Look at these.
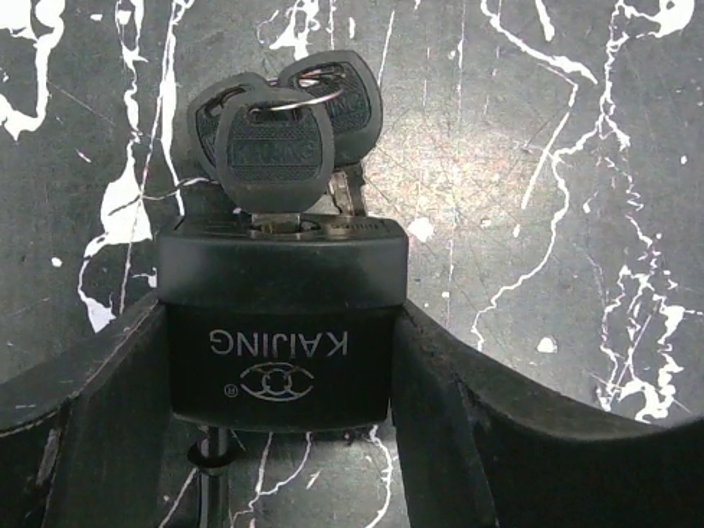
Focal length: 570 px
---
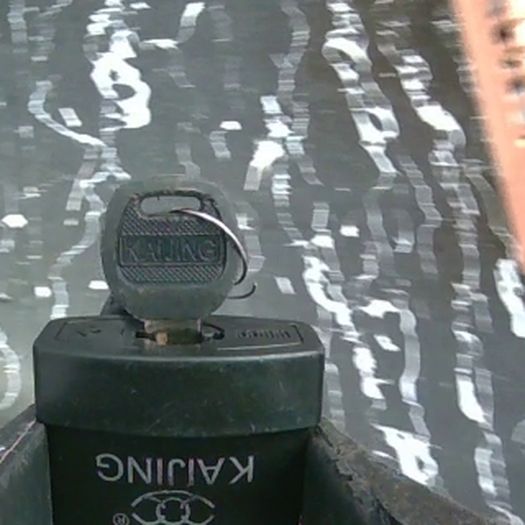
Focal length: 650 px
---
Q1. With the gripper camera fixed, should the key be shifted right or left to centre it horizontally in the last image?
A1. Right.

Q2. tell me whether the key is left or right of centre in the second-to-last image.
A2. Left.

